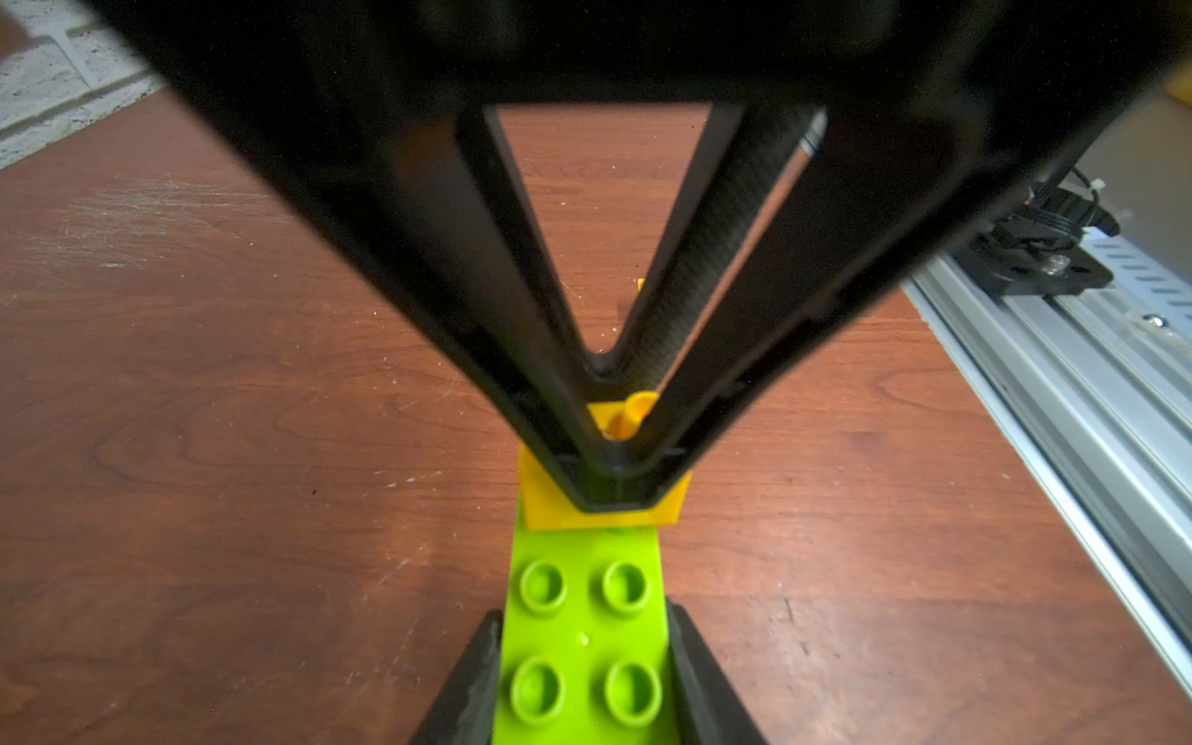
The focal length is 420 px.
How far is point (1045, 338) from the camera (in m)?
0.232
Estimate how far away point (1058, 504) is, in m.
0.168
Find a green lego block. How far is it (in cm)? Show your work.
Pixel: (585, 650)
Opposite edges: (504, 621), (667, 621)
Size in the image = 667 - 504 = 163 px
True size ≈ 3.4 cm
Distance from the camera = focal length * true size / size in the image = 420 * 3.4 / 163 = 8.8 cm
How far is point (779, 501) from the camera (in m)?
0.164
